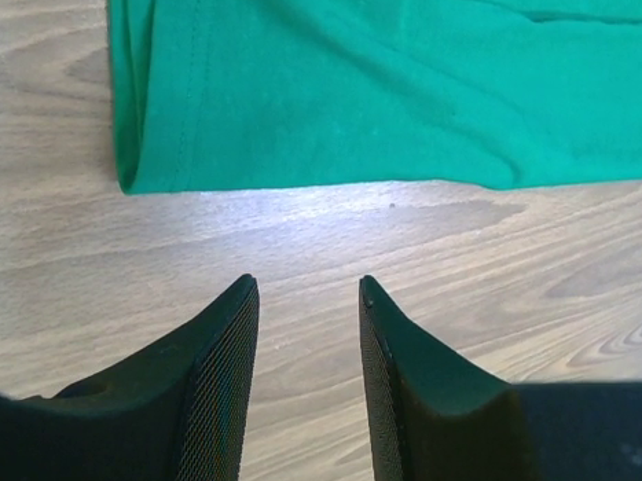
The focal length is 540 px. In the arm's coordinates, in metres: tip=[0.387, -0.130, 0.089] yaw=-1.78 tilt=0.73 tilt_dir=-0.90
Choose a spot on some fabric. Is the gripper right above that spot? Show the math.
Fabric: at (506, 35)
Spot straight below the gripper: (217, 205)
Gap right in the image ≈ 0.137 m
Gap up in the image ≈ 0.062 m
Image right, in the arm's axes = (cos(yaw), sin(yaw)) = (cos(-1.78), sin(-1.78)) = (-0.208, -0.978)
Image up, in the arm's axes = (-sin(yaw), cos(yaw)) = (0.978, -0.208)
Move = gap right × image right + gap up × image up = 0.137 × (-0.208, -0.978) + 0.062 × (0.978, -0.208) = (0.032, -0.147) m
Goal = tip + move = (0.387, -0.130) + (0.032, -0.147) = (0.419, -0.277) m
Distance to move = √(0.032² + (-0.147)²) = 0.150 m
Lined up (within 0.02 m)? 0.150 ≥ 0.02, so no
